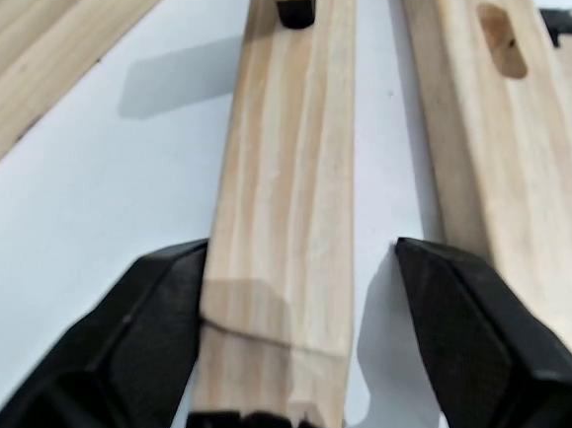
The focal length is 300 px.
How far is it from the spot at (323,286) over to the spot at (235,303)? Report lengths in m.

0.022

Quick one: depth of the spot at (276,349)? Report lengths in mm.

69

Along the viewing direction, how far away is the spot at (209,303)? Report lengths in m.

0.075

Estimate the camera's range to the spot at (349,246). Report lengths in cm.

7.8

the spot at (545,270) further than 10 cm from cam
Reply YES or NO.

NO.

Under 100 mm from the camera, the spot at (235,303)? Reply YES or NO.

YES.

